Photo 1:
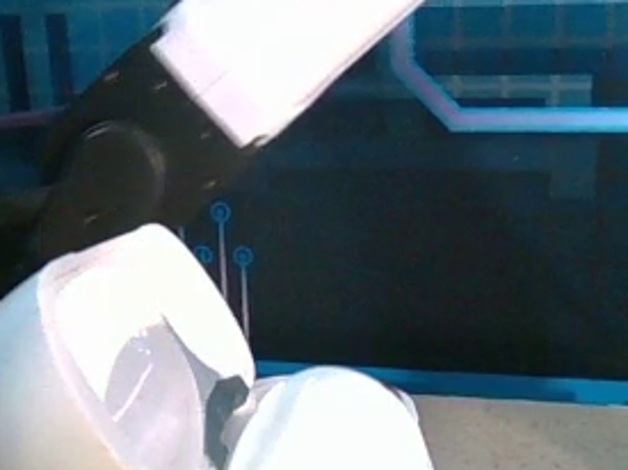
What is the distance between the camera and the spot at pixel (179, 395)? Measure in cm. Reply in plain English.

It's about 7.0 centimeters away.

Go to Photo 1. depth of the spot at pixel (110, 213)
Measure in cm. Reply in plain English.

It's about 29.8 centimeters away.

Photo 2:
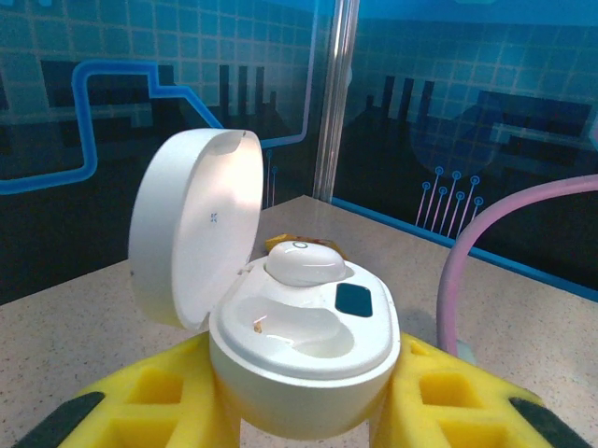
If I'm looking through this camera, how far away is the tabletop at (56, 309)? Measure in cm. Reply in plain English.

I'd say 46.0 centimeters.

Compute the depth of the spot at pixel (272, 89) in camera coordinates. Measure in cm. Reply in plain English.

About 71.6 centimeters.

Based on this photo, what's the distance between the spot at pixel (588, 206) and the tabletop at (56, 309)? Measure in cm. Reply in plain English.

Roughly 83.1 centimeters.

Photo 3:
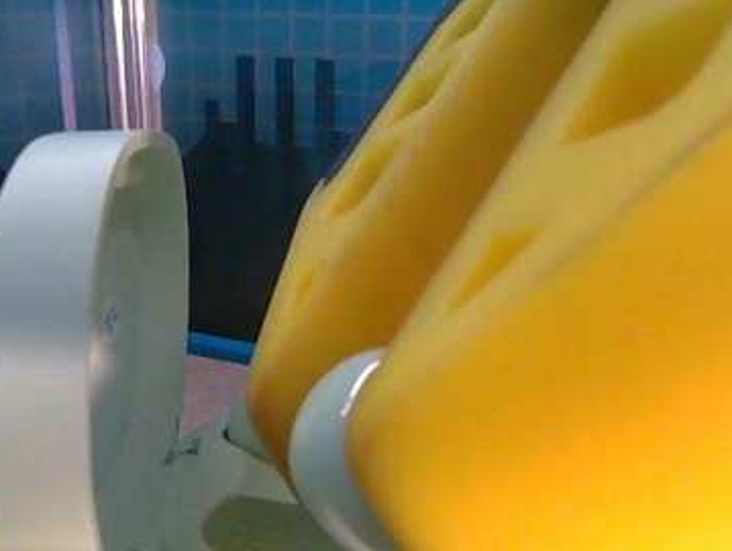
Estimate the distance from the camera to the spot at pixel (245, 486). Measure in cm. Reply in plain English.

It's about 7.9 centimeters away.

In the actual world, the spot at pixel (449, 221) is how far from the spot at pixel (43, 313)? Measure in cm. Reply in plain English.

Around 3.3 centimeters.

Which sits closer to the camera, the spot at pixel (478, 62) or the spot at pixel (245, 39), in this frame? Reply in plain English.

Pretty sure it's the spot at pixel (478, 62).

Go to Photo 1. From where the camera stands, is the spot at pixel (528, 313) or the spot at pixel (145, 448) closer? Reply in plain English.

Going with the spot at pixel (145, 448).

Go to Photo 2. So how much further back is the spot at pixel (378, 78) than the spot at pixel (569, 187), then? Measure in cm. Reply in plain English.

The spot at pixel (378, 78) sits 62.7 centimeters further back.

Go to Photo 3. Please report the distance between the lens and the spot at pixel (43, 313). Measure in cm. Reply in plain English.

Depth: 5.2 centimeters.

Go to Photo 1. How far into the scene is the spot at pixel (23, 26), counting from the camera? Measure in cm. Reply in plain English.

Depth: 75.5 centimeters.

